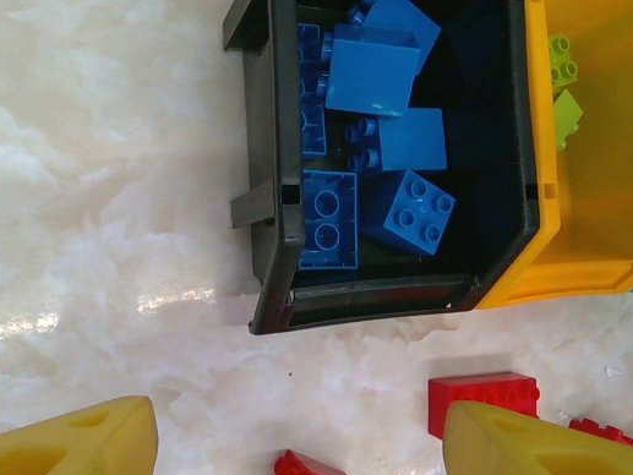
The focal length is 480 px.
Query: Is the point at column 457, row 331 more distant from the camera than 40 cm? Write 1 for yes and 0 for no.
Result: 0
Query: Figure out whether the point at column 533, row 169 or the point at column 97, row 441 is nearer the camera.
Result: the point at column 97, row 441
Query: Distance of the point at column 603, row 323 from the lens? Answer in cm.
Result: about 34.0 cm
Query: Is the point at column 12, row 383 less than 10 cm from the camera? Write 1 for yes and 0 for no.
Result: 0
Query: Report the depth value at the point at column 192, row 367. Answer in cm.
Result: about 23.0 cm
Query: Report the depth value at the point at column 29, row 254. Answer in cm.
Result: about 20.5 cm
